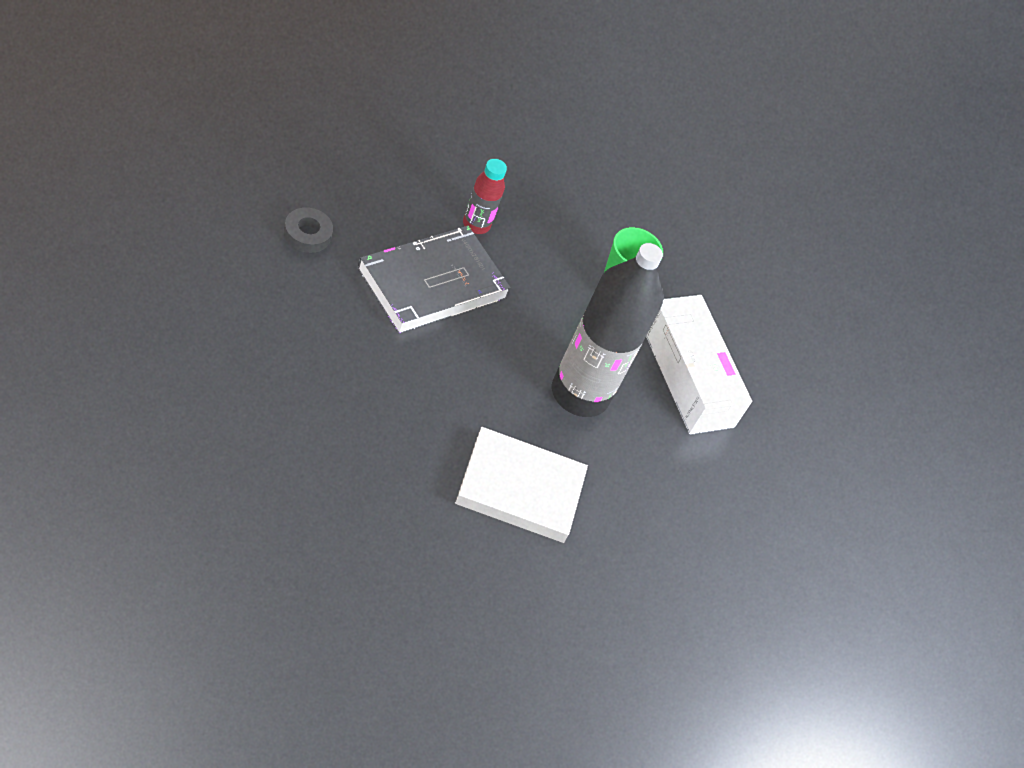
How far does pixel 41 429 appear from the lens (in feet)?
6.140

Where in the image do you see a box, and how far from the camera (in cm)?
(697,365), 211.2 cm

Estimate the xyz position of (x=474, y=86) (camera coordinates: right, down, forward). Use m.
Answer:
(-0.061, -0.485, 2.429)

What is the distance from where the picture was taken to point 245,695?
5.704 ft

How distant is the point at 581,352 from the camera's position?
2.005 meters

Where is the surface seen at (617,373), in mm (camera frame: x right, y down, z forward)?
(143, -14, 2019)

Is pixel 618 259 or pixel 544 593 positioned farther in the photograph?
pixel 618 259

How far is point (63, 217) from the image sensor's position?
6.790ft

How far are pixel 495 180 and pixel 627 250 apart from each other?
0.222m

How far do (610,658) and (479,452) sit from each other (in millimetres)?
323

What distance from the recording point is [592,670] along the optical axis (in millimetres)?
1871

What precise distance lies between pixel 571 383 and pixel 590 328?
4.49 inches

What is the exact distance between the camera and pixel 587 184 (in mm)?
2364

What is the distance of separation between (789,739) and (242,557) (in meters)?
0.725

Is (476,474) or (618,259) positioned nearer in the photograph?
(476,474)

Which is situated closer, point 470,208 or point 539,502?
point 539,502

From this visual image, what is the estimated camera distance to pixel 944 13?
9.436ft

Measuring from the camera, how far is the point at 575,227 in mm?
2304
